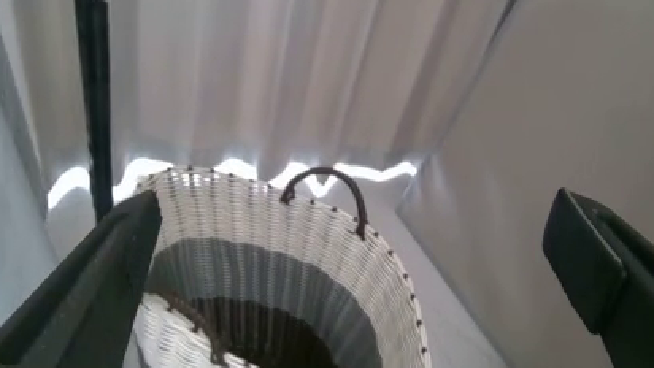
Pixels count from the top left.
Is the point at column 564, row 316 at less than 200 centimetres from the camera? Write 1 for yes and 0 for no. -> 1
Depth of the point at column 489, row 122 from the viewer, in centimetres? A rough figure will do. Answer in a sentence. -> The point at column 489, row 122 sits 144 centimetres from the camera.
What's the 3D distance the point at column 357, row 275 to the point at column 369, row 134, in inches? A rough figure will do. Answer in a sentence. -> Measured point to point, the point at column 357, row 275 and the point at column 369, row 134 are 33 inches apart.
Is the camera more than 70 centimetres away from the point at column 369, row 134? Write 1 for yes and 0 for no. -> 1
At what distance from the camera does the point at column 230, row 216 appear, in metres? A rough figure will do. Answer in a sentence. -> The z-distance from the camera to the point at column 230, row 216 is 0.93 metres.
